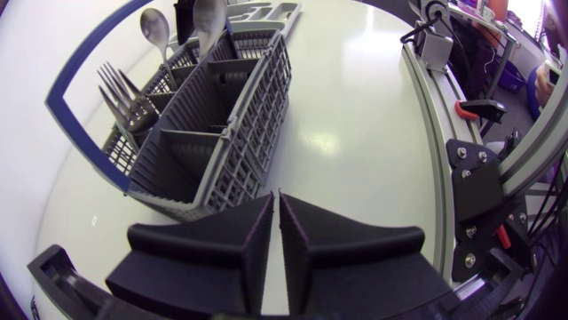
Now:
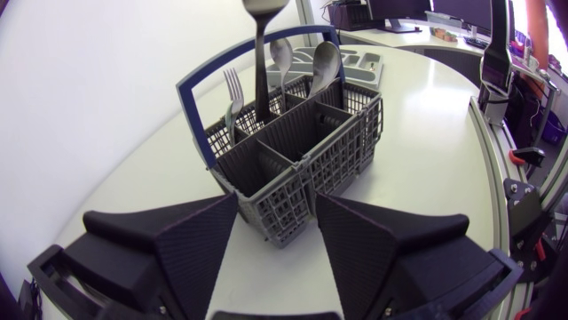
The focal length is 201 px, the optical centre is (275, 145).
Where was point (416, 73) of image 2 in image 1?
[343, 19]
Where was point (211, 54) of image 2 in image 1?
[125, 35]
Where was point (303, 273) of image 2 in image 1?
hidden
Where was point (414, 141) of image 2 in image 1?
[325, 96]
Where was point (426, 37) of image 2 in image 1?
out of view
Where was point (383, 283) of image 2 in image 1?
on the gripper
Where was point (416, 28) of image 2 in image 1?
out of view
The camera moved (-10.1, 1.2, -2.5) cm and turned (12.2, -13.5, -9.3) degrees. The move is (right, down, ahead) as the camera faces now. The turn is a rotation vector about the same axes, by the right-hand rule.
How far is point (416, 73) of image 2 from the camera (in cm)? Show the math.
In image 1: (343, 19)
Lens distortion: too large to triangulate
Estimated depth ≈ 51.5 cm
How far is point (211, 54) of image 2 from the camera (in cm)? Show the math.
In image 1: (125, 35)
Lens distortion: too large to triangulate
Estimated depth ≈ 75.0 cm
